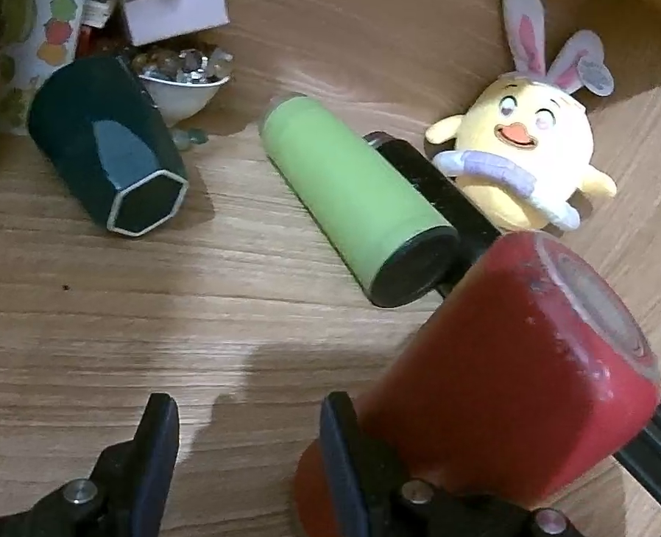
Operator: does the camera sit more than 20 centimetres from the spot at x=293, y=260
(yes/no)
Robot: Yes
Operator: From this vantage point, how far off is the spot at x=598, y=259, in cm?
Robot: Around 46.5 centimetres
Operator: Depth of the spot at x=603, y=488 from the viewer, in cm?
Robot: Around 25.8 centimetres
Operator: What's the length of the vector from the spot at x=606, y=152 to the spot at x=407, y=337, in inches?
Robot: Around 15.3 inches
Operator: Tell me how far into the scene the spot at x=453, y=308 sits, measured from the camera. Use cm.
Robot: Around 9.8 centimetres
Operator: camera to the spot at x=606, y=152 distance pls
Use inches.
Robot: Around 18.0 inches
